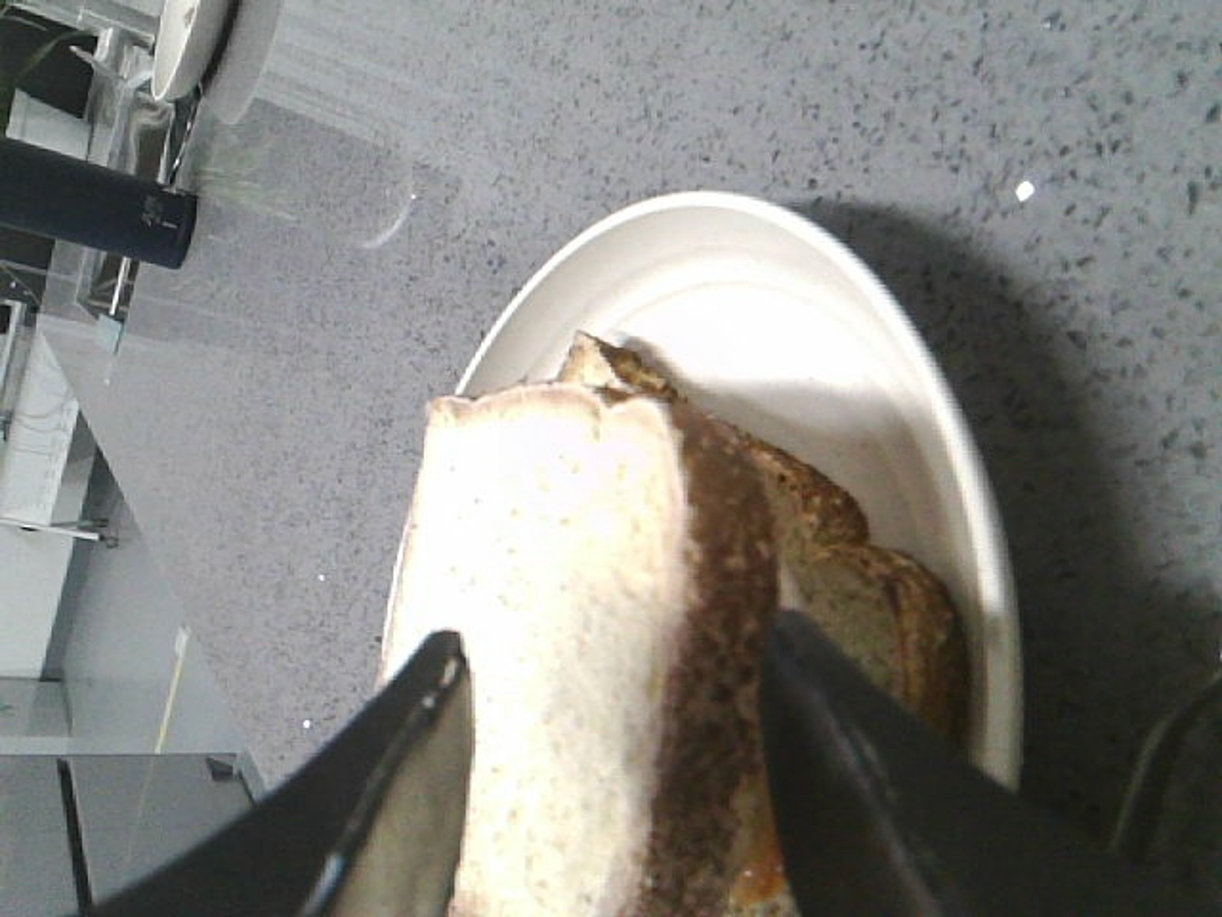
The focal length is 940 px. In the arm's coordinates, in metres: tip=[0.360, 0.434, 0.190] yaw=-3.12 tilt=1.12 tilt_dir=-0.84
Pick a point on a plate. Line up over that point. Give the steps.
Plate: at (778, 329)
Where the gripper would land: (933, 720)
Offset right in the image ~ -0.027 m
Offset up in the image ~ 0.084 m
Image right, in the arm's axes = (cos(yaw), sin(yaw)) = (cos(-3.12), sin(-3.12)) = (-1.000, -0.022)
Image up, in the arm's axes = (-sin(yaw), cos(yaw)) = (0.022, -1.000)
Move = offset right * image right + offset up * image up = -0.027 * (-1.000, -0.022) + 0.084 * (0.022, -1.000) = (0.029, -0.083) m
Goal = tip + move = (0.360, 0.434) + (0.029, -0.083) = (0.389, 0.351) m
Length of the move = sqrt(0.029**2 + (-0.083)**2) = 0.088 m
Lined up to begin with (within 0.02 m)? 0.088 >= 0.02, so no
